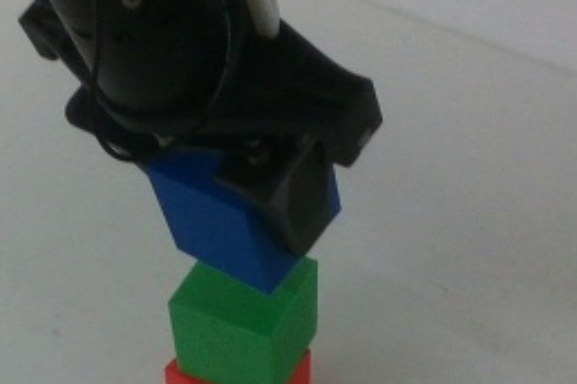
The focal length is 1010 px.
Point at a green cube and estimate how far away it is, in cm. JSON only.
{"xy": [244, 331], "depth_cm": 42.2}
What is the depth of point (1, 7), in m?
0.74
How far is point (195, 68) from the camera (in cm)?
29.8
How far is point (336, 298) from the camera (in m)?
0.56
